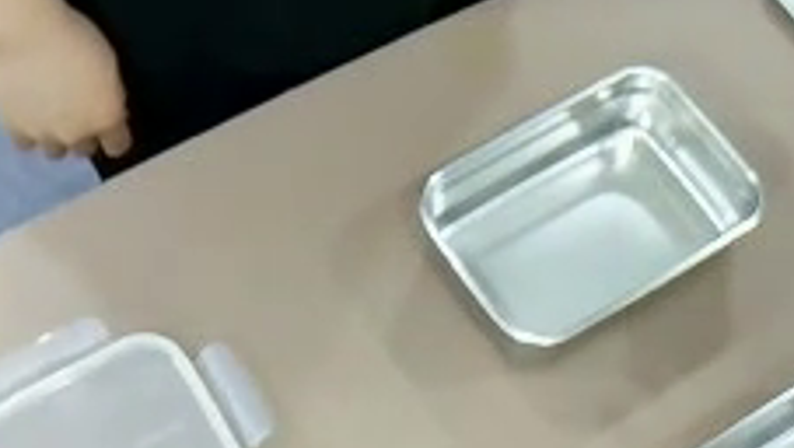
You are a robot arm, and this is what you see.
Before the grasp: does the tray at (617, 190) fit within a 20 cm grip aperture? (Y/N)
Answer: Y
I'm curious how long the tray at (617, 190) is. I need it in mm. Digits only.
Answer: 179
